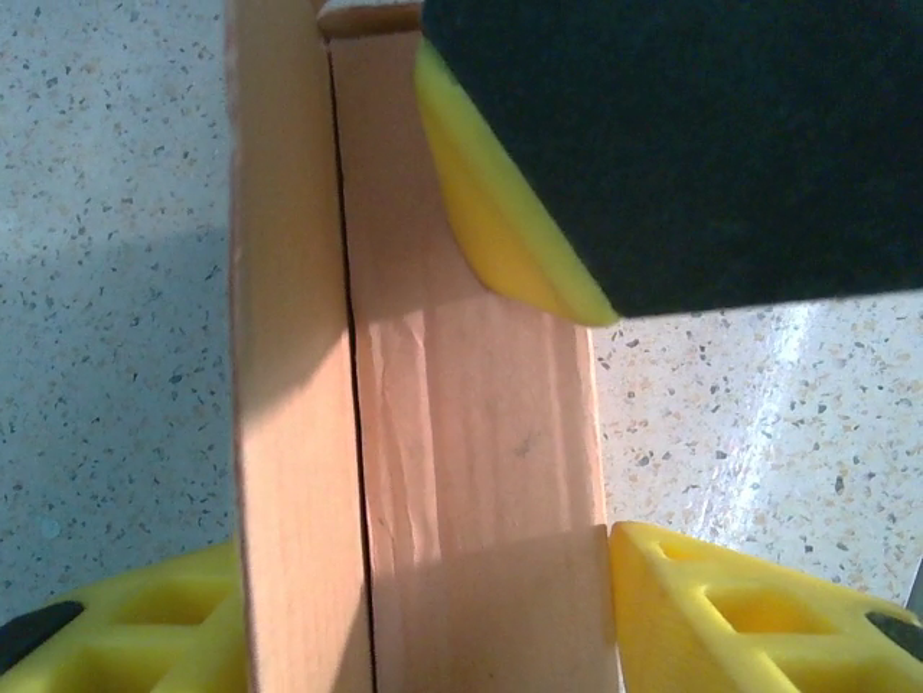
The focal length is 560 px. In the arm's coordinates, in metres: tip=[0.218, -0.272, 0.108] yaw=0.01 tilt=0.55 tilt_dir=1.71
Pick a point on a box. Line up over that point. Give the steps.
Box: pixel (418, 448)
Where the gripper would land: (469, 552)
Error right in the image: about -0.007 m
Error up in the image: about 0.018 m
Image right, in the arm's axes = (cos(yaw), sin(yaw)) = (cos(0.01), sin(0.01)) = (1.000, 0.010)
Image up, in the arm's axes = (-sin(yaw), cos(yaw)) = (-0.010, 1.000)
Move = error right * image right + error up * image up = -0.007 * (1.000, 0.010) + 0.018 * (-0.010, 1.000) = (-0.007, 0.018) m
Goal = tip + move = (0.218, -0.272) + (-0.007, 0.018) = (0.211, -0.254) m
Length of the move = sqrt((-0.007)^2 + 0.018^2) = 0.019 m
Lined up before moving (within 0.02 m)? 0.019 < 0.02, so yes
